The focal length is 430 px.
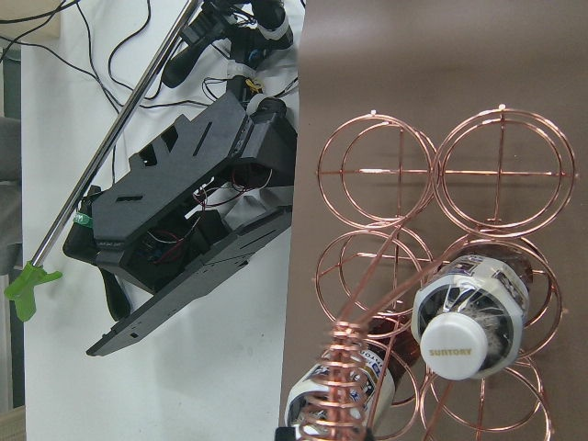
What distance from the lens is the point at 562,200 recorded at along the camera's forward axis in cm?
37.7

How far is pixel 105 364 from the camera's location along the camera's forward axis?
818mm

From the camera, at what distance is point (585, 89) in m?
0.365

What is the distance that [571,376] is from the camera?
384 millimetres

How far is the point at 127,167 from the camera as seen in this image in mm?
759

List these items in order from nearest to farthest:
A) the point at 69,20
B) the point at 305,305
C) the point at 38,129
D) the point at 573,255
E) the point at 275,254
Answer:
the point at 573,255 < the point at 305,305 < the point at 275,254 < the point at 69,20 < the point at 38,129

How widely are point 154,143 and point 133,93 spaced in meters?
0.153

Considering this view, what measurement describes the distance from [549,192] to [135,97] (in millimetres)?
591

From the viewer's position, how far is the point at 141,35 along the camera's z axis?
73.2cm

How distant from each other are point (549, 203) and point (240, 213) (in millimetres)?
396

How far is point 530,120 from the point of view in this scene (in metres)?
0.385

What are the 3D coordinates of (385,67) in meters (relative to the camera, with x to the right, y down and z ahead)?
(0.094, -0.160, 0.440)

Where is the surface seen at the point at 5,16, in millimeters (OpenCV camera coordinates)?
(-510, -364, 748)

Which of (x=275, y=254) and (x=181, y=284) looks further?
(x=275, y=254)

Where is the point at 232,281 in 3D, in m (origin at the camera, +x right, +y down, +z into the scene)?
(-0.096, 0.092, 0.670)

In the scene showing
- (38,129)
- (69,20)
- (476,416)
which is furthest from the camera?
(38,129)

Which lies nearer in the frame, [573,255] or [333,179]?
[573,255]

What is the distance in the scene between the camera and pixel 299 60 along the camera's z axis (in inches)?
18.98

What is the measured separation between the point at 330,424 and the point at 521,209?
11.11 inches

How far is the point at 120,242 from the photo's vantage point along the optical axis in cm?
50.7

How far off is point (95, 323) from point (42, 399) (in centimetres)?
25.7

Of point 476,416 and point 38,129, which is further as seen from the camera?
point 38,129

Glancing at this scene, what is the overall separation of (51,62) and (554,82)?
2.840 feet
